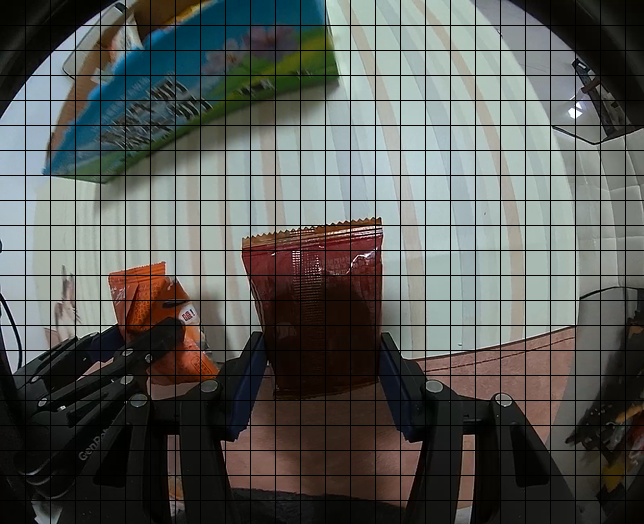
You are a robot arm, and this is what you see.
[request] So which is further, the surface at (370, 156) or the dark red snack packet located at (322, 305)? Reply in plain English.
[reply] Between the surface at (370, 156) and the dark red snack packet located at (322, 305), the object deeper in the scene is the surface at (370, 156).
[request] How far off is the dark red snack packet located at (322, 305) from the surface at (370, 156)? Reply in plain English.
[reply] Between the surface at (370, 156) and the dark red snack packet located at (322, 305), the distance is 4.7 in.
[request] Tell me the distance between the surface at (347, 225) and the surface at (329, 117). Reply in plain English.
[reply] The straight-line distance between the surface at (347, 225) and the surface at (329, 117) is 4.8 in.
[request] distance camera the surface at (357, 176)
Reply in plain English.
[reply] Measured from the camera, the surface at (357, 176) is 6.5 in away.
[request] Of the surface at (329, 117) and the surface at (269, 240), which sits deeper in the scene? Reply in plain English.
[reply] In this photo, of the surface at (329, 117) and the surface at (269, 240), the more distant one is the surface at (329, 117).
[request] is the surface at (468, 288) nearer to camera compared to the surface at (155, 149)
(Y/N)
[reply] Y
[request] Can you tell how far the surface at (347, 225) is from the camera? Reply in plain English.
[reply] Measured from the camera, the surface at (347, 225) is 4.0 in away.
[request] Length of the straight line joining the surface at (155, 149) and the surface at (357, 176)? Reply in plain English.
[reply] A straight line from the surface at (155, 149) to the surface at (357, 176) would be 9.1 in long.
